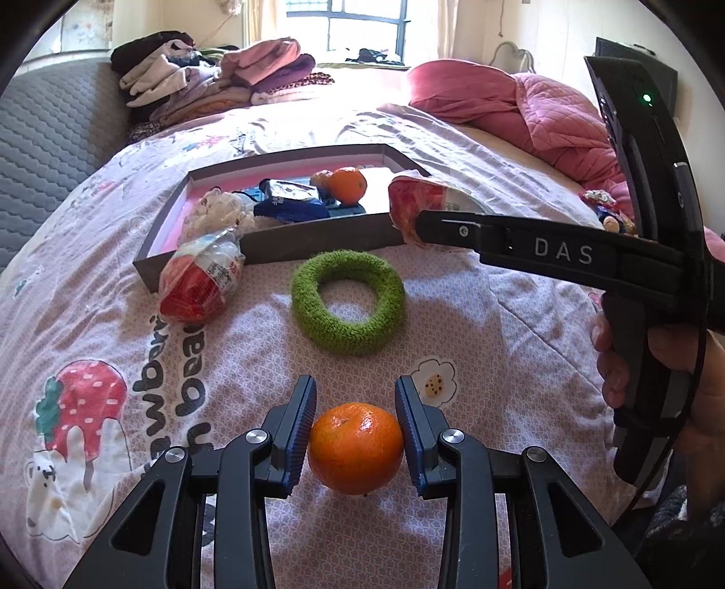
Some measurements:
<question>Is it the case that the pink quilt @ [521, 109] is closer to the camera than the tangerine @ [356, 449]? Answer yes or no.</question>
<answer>no</answer>
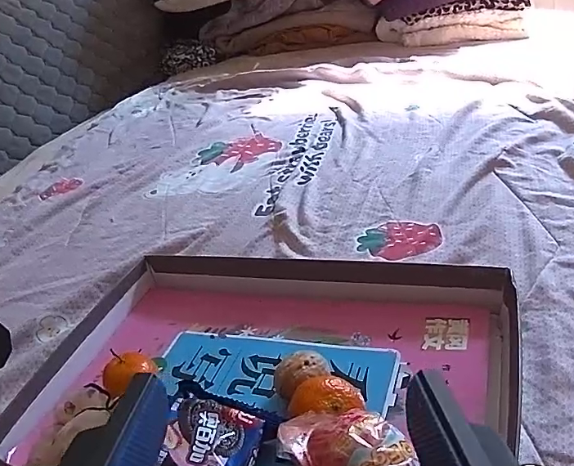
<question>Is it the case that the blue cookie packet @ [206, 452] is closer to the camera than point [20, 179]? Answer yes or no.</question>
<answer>yes</answer>
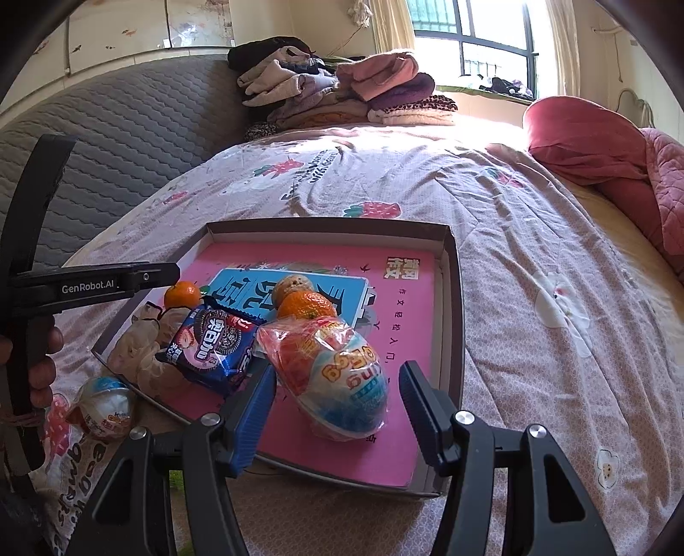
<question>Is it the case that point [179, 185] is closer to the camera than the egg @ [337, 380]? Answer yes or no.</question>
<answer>no</answer>
